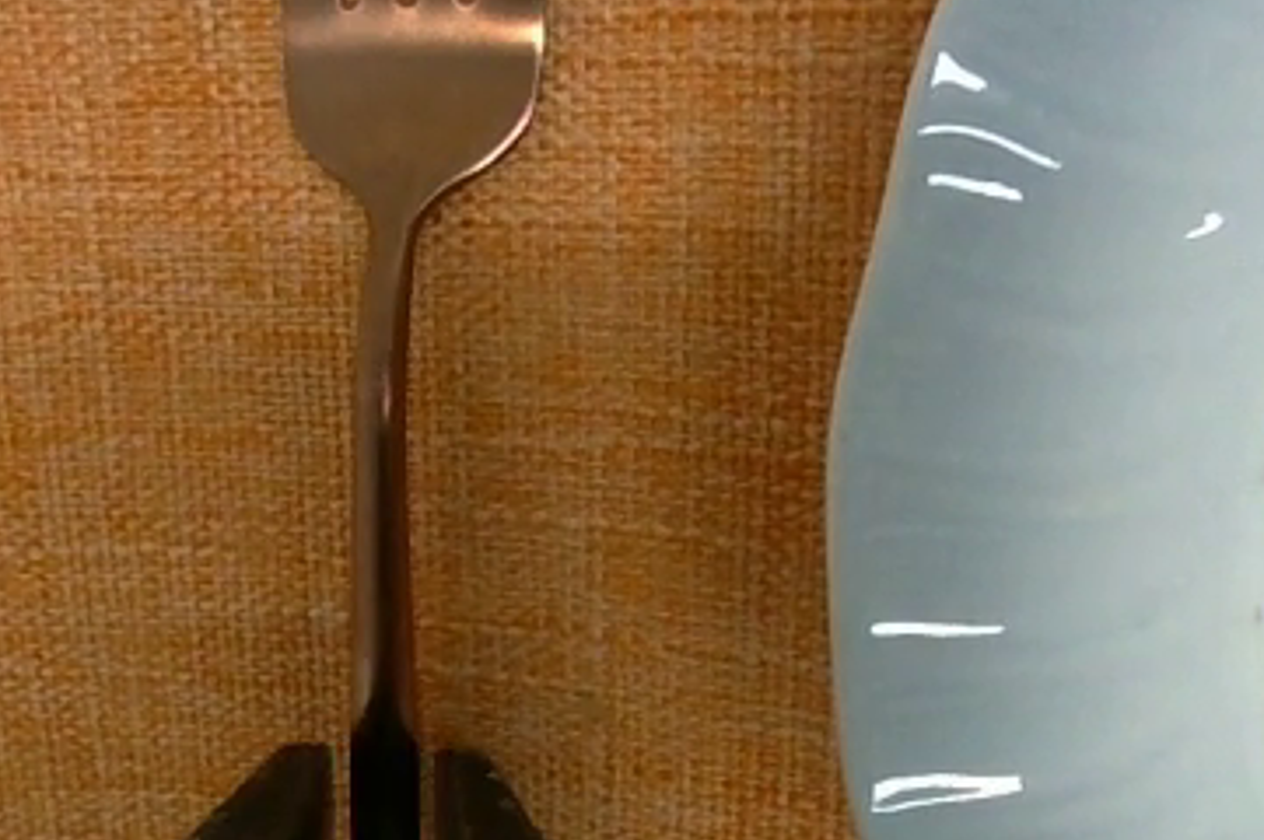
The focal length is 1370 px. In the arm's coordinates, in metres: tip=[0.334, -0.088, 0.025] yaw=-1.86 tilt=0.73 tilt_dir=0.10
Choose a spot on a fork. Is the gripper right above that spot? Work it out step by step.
Fork: at (397, 113)
Where the gripper would land: (404, 770)
Offset right in the image ≈ 0.002 m
Offset up in the image ≈ 0.068 m
Image right, in the arm's axes = (cos(yaw), sin(yaw)) = (cos(-1.86), sin(-1.86)) = (-0.285, -0.958)
Image up, in the arm's axes = (-sin(yaw), cos(yaw)) = (0.958, -0.285)
Move = offset right * image right + offset up * image up = 0.002 * (-0.285, -0.958) + 0.068 * (0.958, -0.285) = (0.065, -0.021) m
Goal = tip + move = (0.334, -0.088) + (0.065, -0.021) = (0.399, -0.109) m
Length of the move = sqrt(0.065^2 + (-0.021)^2) = 0.068 m
Lined up (within 0.02 m)? 0.068 >= 0.02, so no
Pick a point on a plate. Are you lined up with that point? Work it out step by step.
Plate: at (1220, 463)
Where the gripper would land: (404, 770)
Offset right in the image ≈ 0.072 m
Offset up in the image ≈ 0.038 m
Image right, in the arm's axes = (cos(yaw), sin(yaw)) = (cos(-1.86), sin(-1.86)) = (-0.285, -0.958)
Image up, in the arm's axes = (-sin(yaw), cos(yaw)) = (0.958, -0.285)
Move = offset right * image right + offset up * image up = 0.072 * (-0.285, -0.958) + 0.038 * (0.958, -0.285) = (0.016, -0.080) m
Goal = tip + move = (0.334, -0.088) + (0.016, -0.080) = (0.350, -0.168) m
Length of the move = sqrt(0.016^2 + (-0.080)^2) = 0.082 m
Lined up (within 0.02 m)? 0.082 >= 0.02, so no
